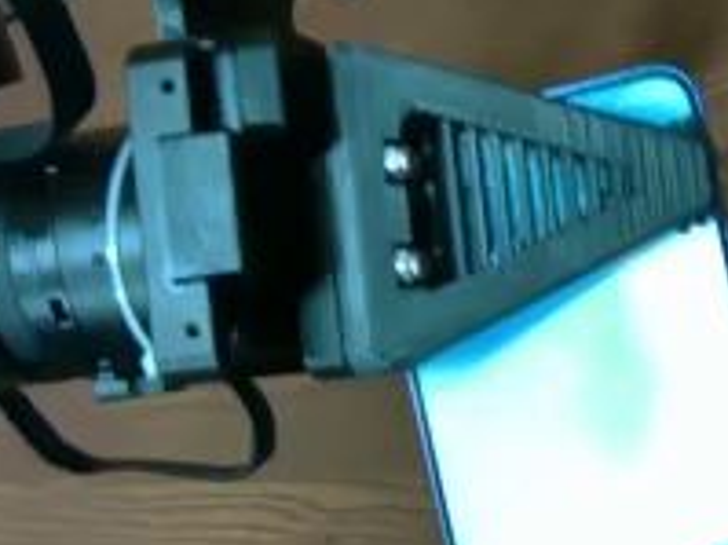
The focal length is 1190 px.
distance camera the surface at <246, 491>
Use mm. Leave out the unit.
587
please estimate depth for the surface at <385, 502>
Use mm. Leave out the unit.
500
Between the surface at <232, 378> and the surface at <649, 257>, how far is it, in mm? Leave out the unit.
86
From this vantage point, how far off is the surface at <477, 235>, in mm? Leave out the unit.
247
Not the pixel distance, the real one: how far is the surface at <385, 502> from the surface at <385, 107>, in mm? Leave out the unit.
284
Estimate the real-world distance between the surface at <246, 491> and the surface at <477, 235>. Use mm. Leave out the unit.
366
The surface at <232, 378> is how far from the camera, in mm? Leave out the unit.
240
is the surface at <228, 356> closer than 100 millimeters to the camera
nope
